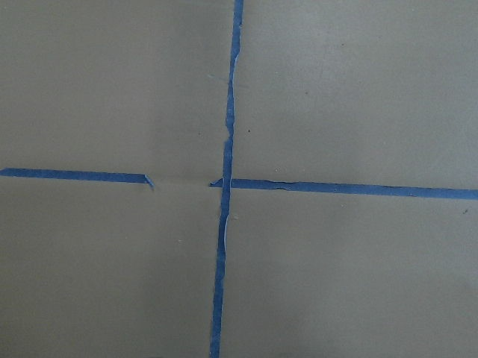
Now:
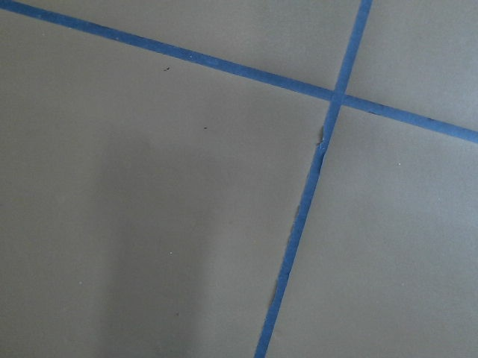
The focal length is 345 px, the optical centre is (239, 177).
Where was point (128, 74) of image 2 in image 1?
[428, 224]
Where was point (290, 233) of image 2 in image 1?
out of view
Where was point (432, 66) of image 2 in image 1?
out of view
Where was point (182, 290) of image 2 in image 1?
out of view
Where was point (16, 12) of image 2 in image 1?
[311, 190]
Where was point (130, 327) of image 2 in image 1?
out of view
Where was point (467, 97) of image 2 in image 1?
out of view
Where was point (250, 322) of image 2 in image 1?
out of view
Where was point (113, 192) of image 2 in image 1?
[444, 337]
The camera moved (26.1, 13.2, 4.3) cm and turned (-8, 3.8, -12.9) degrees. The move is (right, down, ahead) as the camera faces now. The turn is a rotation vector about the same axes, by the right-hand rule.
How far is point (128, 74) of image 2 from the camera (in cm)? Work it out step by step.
In image 1: (428, 224)
Lens distortion: small
With the camera's turn undone = (428, 224) rotated by (8, -3.8, 12.9) degrees = (387, 212)
Parallax in x = 387 - 128 = 259 px
Pixels from centre = 387 - 239 = 148 px
Depth = (focal length * move right - pixels from centre * move ahead) / parallax = (345 * 26.1 - 148 * 4.3) / 259 = (9004.5 - 636.4) / 259 = 8368.1 / 259 = 32.3 cm
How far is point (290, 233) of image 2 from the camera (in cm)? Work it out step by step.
In image 1: out of view, so can't triangulate
Depth by eye: about 32.2 cm
